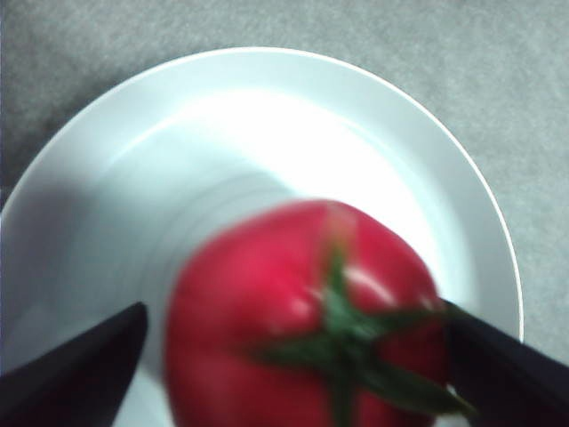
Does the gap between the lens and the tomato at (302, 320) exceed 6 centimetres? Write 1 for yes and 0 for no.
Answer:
1
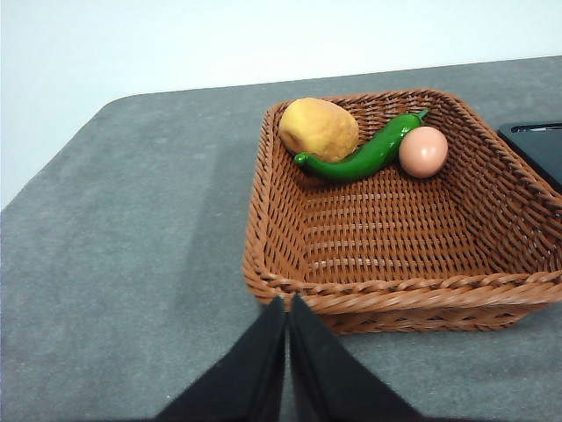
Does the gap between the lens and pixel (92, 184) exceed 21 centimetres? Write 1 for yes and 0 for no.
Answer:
1
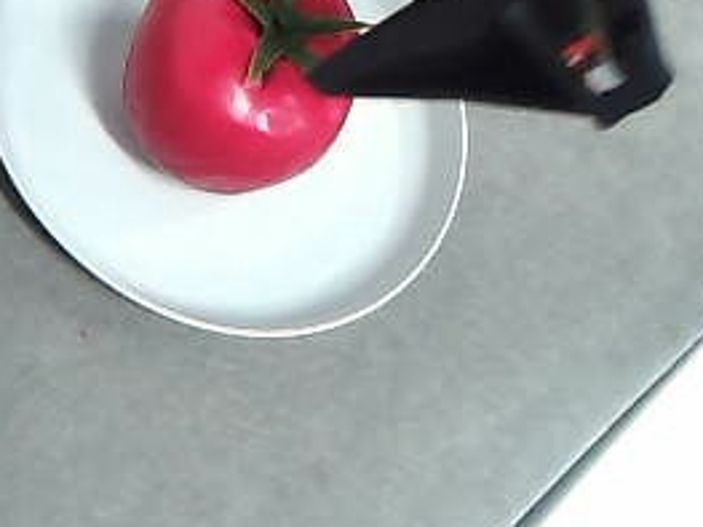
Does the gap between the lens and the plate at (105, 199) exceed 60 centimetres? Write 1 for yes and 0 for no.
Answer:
0
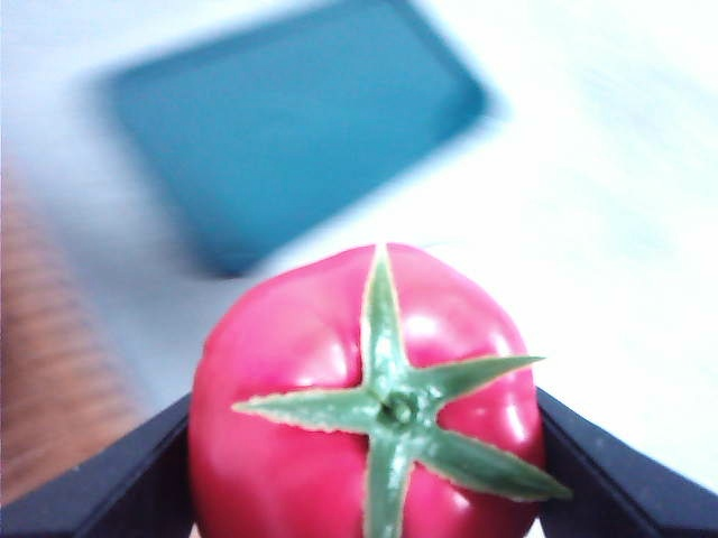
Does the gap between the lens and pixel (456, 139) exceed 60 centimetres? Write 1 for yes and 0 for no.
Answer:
0
